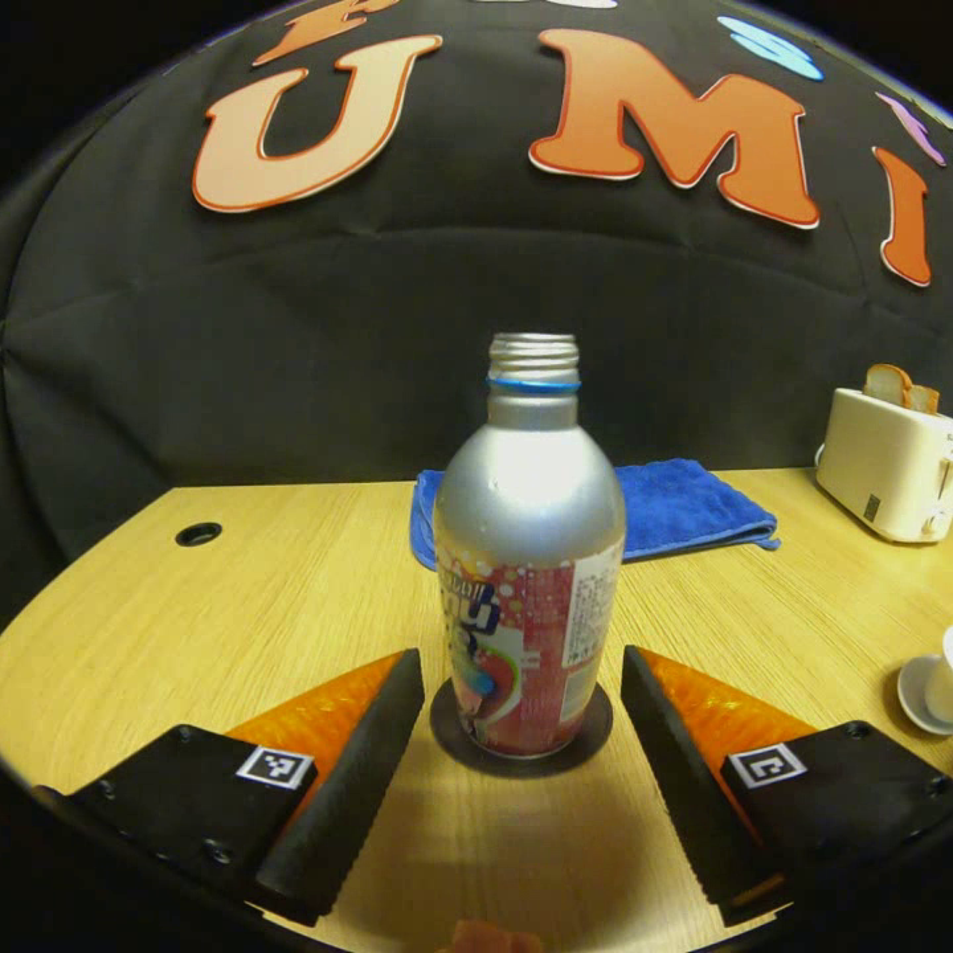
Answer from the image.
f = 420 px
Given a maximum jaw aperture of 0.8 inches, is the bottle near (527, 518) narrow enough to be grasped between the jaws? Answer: No
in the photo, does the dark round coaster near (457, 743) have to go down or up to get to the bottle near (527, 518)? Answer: up
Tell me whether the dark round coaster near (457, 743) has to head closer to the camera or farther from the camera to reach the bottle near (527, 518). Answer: closer
